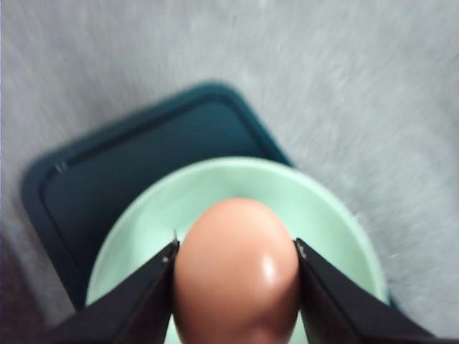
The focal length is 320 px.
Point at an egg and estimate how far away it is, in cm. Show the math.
Position in the image: (237, 275)
Endpoints: (174, 270), (297, 270)
Span in the image = 297 - 174 = 123 px
Physical span ~ 3.9 cm
Depth = focal length * physical span / span in the image = 320 * 3.9 / 123 = 10.1 cm
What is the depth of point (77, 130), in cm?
22.8
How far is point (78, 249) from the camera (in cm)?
19.9
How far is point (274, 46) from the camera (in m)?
0.283
